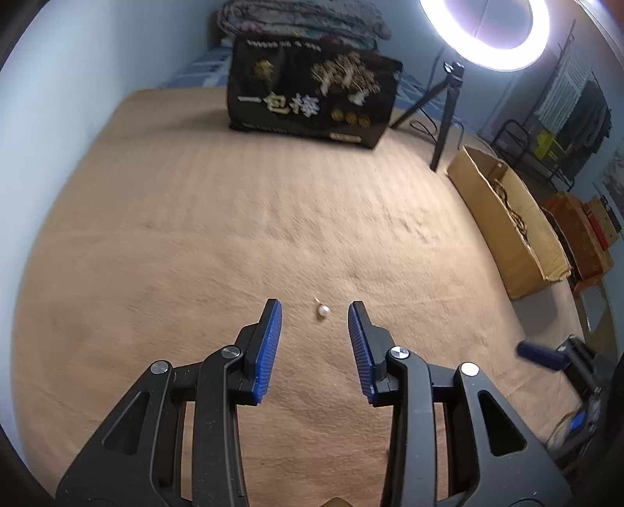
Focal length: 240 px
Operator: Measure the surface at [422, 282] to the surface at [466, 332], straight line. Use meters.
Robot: 0.077
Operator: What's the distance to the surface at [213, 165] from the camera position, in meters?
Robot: 0.261
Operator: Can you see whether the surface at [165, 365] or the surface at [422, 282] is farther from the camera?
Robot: surface at [422, 282]
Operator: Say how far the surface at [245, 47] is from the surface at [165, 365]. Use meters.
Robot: 0.342
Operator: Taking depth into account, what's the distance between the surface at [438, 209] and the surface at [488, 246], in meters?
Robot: 0.099
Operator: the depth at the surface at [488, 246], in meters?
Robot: 0.285
